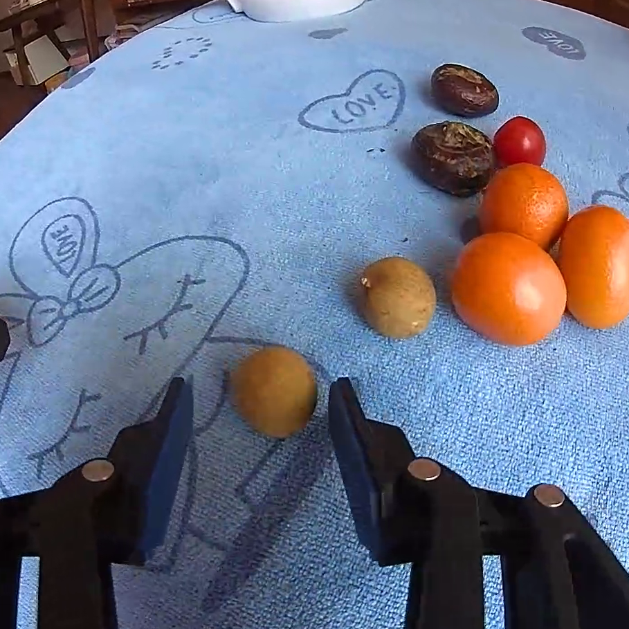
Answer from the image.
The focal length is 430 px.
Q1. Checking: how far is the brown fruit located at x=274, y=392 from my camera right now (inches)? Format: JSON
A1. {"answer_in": 4.8}

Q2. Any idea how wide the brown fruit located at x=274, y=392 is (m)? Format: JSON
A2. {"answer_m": 0.026}

